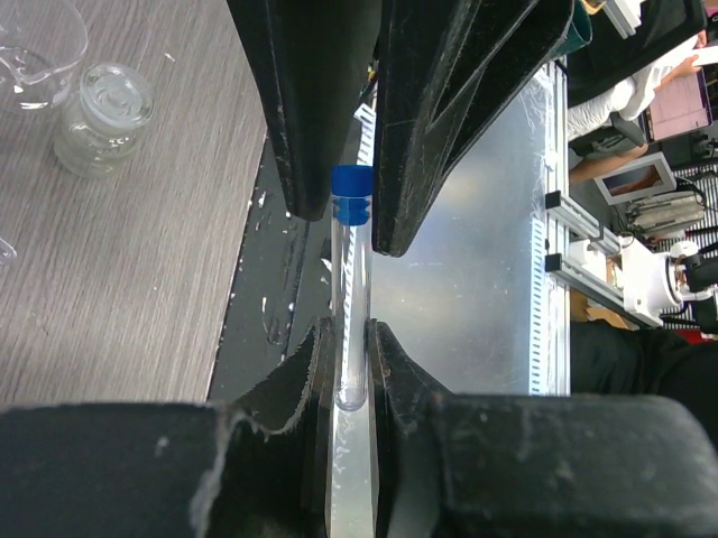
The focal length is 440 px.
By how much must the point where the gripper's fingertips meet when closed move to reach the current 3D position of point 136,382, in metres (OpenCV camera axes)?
(-0.156, 0.061, 0.161)

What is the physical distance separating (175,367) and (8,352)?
0.102 metres

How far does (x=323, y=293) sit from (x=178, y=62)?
0.774 ft

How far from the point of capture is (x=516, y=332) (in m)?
0.634

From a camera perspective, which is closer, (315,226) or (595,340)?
(315,226)

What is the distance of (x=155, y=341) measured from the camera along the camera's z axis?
1.059 ft

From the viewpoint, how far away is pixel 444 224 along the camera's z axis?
56.4cm

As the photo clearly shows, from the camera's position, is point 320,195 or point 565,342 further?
point 565,342

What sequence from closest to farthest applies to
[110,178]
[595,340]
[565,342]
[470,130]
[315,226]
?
1. [470,130]
2. [110,178]
3. [315,226]
4. [565,342]
5. [595,340]

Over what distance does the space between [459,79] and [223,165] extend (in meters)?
0.314

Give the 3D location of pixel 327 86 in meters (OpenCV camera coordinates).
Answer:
(-0.009, -0.050, 0.119)

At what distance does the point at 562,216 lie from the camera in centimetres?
76.9

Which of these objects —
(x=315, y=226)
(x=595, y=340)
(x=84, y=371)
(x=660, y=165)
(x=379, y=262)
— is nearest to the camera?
(x=84, y=371)

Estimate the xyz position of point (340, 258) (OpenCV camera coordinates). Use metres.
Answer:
(-0.006, -0.004, 0.133)

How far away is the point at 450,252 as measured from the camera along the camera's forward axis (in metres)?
0.563

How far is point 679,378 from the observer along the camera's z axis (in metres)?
0.874

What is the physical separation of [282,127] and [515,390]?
58.5 cm

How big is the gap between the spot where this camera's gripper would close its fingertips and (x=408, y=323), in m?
0.353

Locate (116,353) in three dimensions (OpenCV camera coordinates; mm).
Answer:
(-170, 57, 305)

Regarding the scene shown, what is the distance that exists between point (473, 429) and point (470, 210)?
59.8cm

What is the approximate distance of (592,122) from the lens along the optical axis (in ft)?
5.262

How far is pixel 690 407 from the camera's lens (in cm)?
83.2

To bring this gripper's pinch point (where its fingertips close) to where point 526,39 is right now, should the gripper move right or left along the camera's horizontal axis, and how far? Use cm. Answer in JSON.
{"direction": "right", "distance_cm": 4.8}

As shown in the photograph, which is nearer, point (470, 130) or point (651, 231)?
point (470, 130)

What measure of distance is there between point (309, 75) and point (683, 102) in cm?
261.4

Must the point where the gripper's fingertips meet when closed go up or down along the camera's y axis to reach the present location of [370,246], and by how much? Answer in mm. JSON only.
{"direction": "up", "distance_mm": 26}

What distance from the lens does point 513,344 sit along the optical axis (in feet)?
2.051
